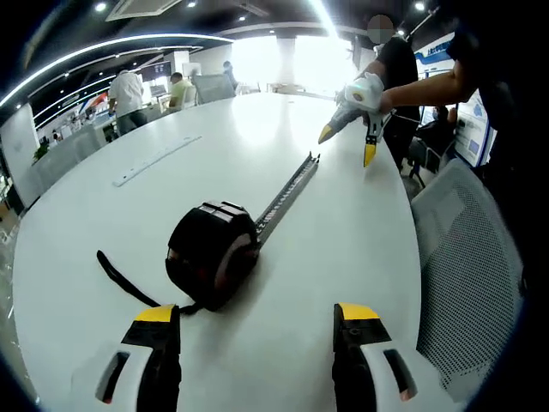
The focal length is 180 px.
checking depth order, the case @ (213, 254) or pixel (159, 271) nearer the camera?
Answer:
It's the case @ (213, 254).
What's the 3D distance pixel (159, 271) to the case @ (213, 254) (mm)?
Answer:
roughly 118 millimeters
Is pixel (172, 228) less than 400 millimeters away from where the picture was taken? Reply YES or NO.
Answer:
YES.
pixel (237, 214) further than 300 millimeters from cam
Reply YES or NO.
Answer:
NO.
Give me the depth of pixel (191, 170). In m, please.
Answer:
0.355 meters, roughly.
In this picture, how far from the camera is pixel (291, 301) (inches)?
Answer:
I'd estimate 6.5 inches.
